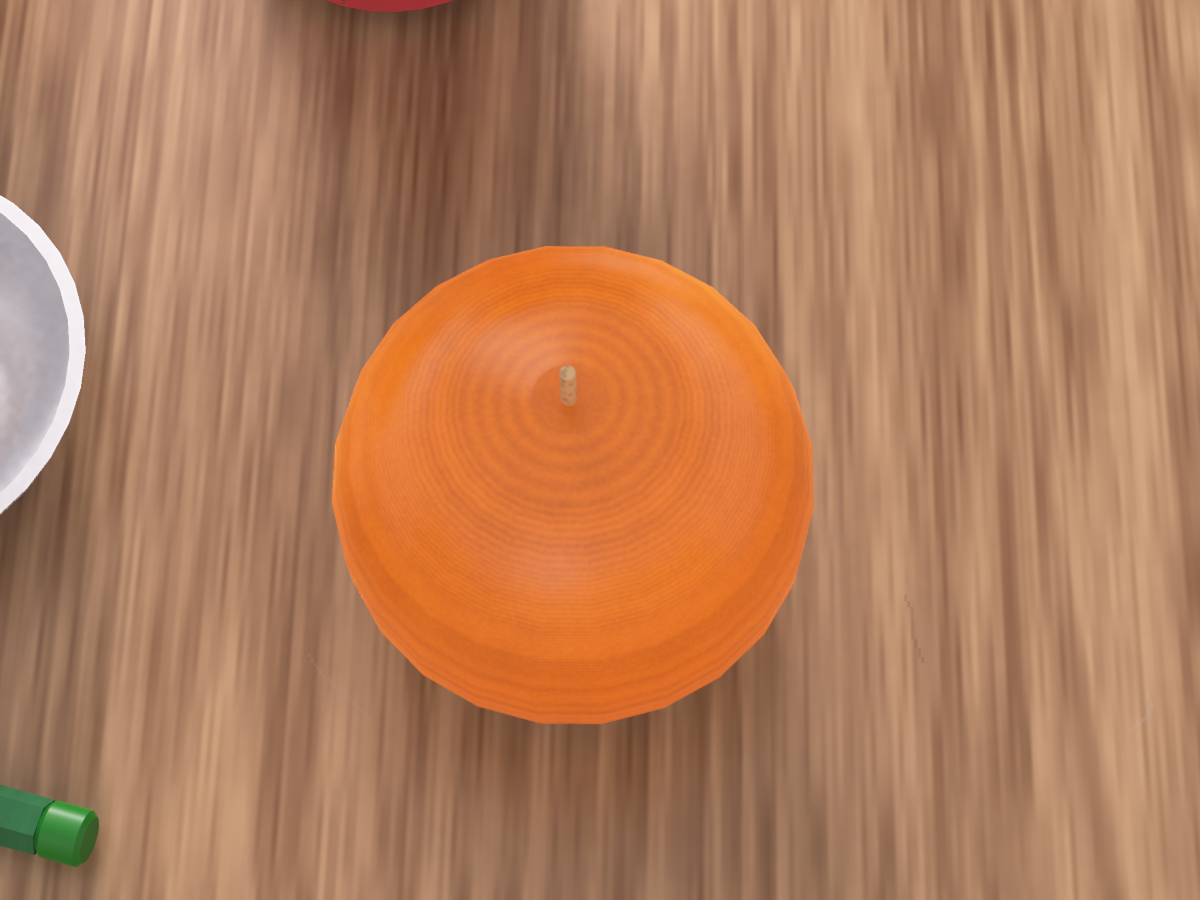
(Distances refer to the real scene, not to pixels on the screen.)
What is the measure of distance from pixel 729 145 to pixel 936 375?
6.6cm

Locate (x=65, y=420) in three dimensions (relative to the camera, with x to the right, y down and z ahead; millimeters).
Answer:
(-100, -6, 417)

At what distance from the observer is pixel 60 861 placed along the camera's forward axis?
40.1 centimetres

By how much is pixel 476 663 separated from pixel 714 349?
0.065m

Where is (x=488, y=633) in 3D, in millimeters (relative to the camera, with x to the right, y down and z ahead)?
(-18, 30, 360)

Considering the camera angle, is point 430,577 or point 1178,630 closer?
point 430,577

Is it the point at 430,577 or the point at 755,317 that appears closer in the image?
the point at 430,577

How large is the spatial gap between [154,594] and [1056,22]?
0.221m

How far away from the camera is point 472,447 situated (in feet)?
1.167

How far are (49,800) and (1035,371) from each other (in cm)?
20.6

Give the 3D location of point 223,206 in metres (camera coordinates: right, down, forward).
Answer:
(-0.077, -0.050, 0.457)

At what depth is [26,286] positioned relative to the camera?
17.24 inches

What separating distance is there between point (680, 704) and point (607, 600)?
0.222 ft

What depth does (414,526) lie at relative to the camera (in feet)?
1.181

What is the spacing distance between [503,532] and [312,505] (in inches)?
3.50

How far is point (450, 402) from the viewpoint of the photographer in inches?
14.16

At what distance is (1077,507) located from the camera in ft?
1.415

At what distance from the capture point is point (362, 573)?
0.376 metres

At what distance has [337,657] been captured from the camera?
0.421m

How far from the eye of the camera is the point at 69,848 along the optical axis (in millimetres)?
399

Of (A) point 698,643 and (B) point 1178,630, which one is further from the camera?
(B) point 1178,630
